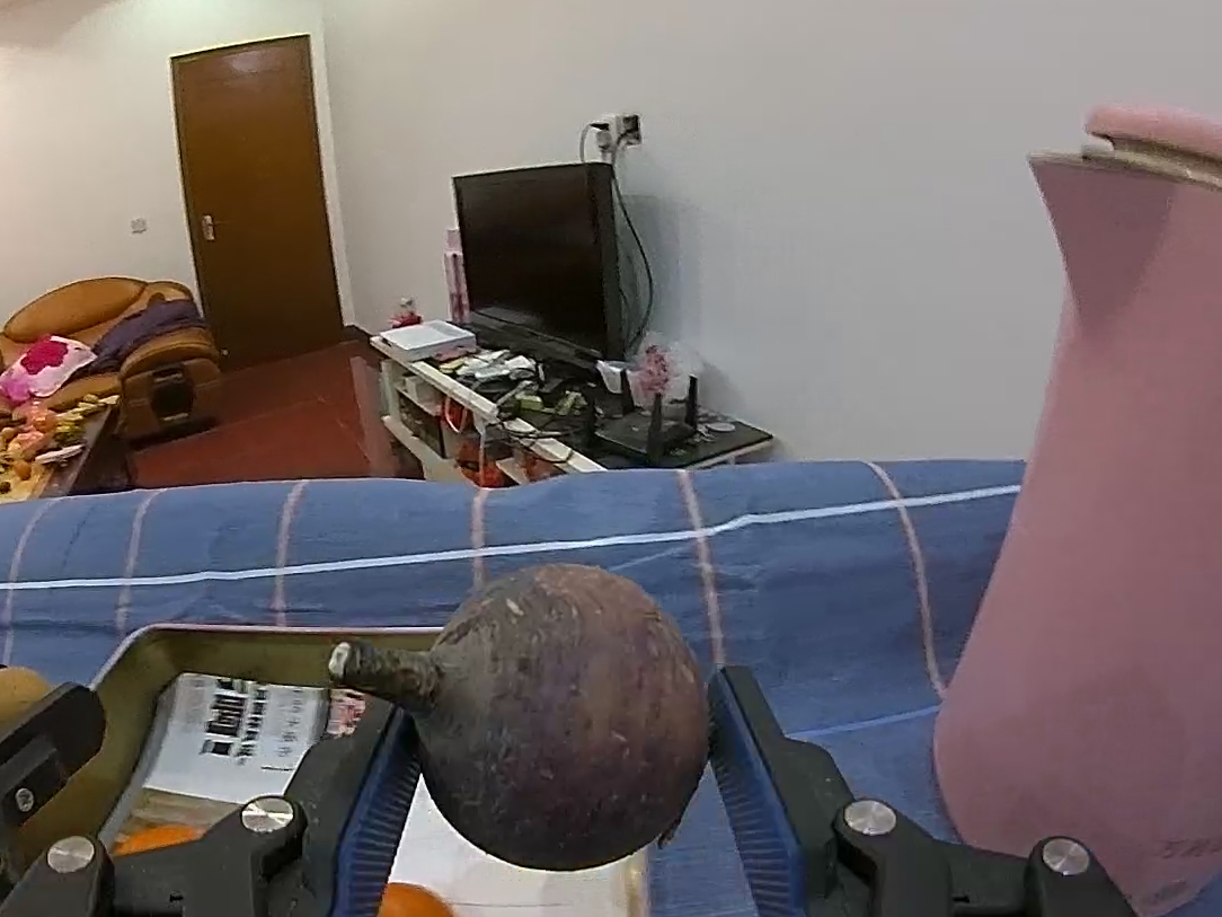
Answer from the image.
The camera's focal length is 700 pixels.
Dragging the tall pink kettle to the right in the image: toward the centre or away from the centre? away from the centre
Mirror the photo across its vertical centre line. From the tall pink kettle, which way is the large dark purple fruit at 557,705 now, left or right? right
